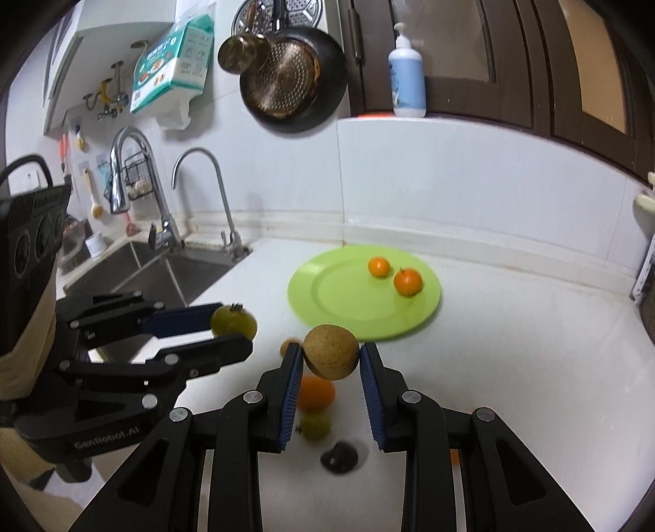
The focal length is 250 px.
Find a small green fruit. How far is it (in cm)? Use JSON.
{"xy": [314, 426], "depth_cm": 19.0}
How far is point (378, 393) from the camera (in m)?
0.078
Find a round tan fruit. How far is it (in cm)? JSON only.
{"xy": [330, 351], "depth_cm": 11.0}
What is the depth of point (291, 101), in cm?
35.1
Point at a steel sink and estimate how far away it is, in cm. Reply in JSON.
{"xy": [163, 274], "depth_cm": 52.5}
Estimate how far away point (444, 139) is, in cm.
33.4
